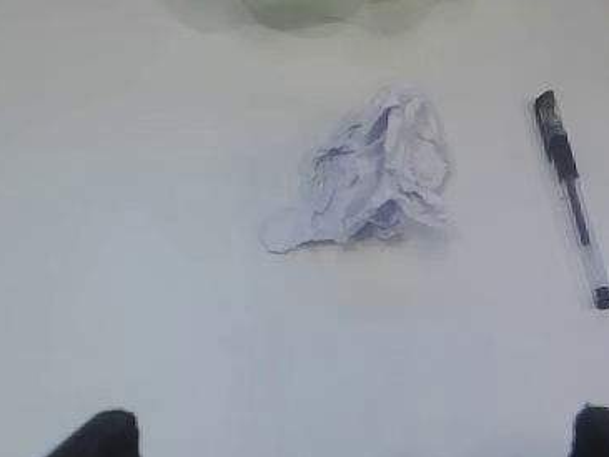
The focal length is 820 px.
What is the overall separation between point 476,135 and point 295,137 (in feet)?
0.345

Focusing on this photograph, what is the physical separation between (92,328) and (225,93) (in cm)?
16.6

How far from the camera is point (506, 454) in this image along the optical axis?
0.353 m

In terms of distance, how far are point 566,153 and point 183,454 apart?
0.876ft

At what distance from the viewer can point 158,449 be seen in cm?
34.6

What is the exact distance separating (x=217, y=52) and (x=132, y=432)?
1.335ft

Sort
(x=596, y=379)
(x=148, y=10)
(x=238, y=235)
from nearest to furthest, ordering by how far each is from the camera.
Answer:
(x=596, y=379), (x=238, y=235), (x=148, y=10)

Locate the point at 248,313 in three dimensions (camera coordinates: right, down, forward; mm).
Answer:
(-26, 40, 389)

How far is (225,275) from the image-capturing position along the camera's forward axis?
1.317 ft

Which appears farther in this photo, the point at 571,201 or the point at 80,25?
the point at 80,25

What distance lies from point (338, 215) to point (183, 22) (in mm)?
176

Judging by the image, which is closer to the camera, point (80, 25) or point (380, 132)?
point (380, 132)

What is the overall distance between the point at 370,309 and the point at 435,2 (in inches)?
9.72

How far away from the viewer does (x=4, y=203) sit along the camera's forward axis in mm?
420

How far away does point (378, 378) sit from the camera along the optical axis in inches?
14.64

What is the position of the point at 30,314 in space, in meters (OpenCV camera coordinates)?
(-0.126, 0.040, 0.382)

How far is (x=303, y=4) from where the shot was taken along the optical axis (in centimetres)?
51.1

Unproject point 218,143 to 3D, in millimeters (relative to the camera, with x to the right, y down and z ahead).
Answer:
(-47, -47, 454)

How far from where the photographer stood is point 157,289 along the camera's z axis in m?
0.394

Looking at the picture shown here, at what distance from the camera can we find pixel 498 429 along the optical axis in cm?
36.0

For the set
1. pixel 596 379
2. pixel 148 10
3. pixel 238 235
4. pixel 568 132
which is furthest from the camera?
pixel 148 10

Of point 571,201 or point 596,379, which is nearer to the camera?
point 596,379

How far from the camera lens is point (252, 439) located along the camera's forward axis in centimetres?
35.1
